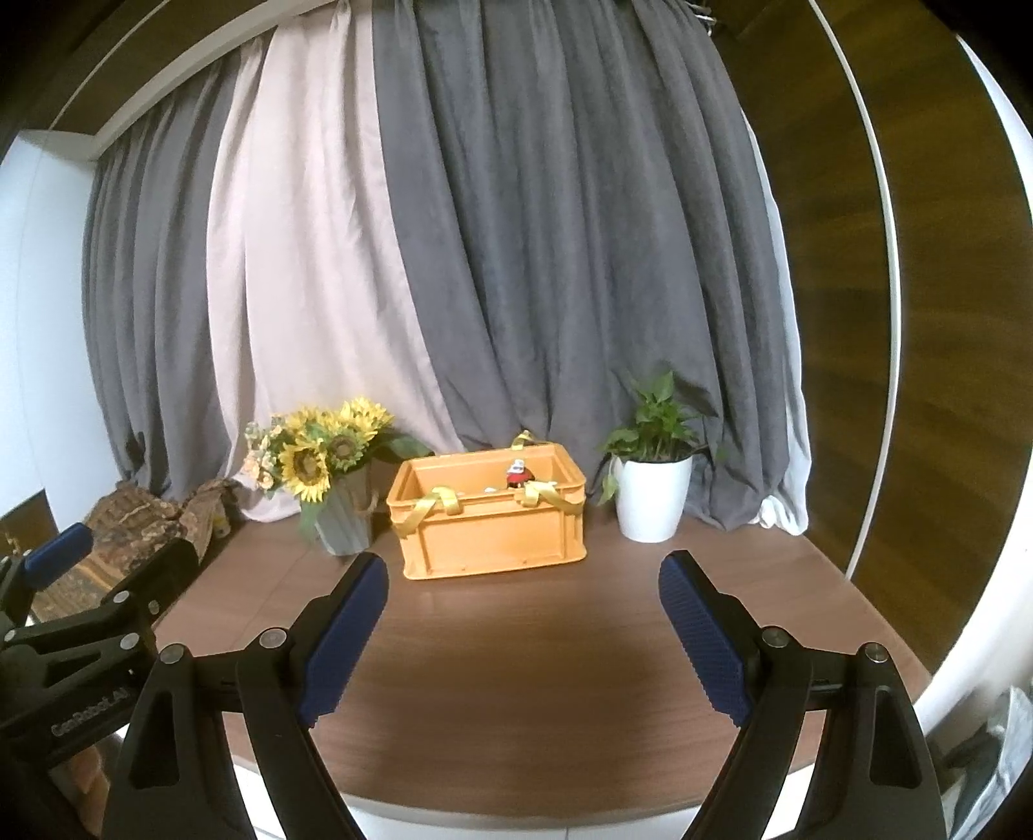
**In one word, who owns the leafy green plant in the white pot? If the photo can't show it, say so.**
Unknown

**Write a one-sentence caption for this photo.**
A robot gripper reaches toward a wooden surface holding sunflowers, a plastic crate and a leafy potted plant in front of curtains.

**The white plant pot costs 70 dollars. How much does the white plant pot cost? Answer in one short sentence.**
The white plant pot costs 70 dollars.

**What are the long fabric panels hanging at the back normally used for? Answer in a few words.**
Covering windows and blocking light

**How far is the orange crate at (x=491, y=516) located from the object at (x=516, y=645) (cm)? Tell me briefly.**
Looks like 19.1 centimeters.

